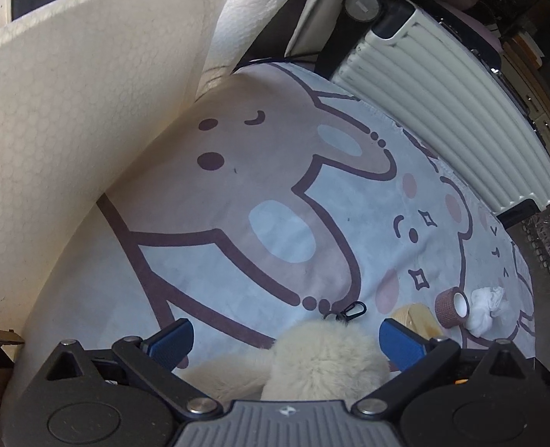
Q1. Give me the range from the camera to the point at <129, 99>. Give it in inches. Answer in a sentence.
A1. Relative to the camera, the point at <129, 99> sits at a depth of 7.5 in.

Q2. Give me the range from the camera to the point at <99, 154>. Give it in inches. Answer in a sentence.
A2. Relative to the camera, the point at <99, 154> sits at a depth of 7.4 in.

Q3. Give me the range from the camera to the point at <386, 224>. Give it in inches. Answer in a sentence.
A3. Relative to the camera, the point at <386, 224> sits at a depth of 12.2 in.

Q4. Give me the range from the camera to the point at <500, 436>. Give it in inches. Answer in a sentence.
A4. Relative to the camera, the point at <500, 436> sits at a depth of 1.3 in.

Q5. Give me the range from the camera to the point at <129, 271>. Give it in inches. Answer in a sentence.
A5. Relative to the camera, the point at <129, 271> sits at a depth of 7.6 in.

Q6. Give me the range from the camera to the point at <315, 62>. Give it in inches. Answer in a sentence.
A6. Relative to the camera, the point at <315, 62> sits at a depth of 17.8 in.

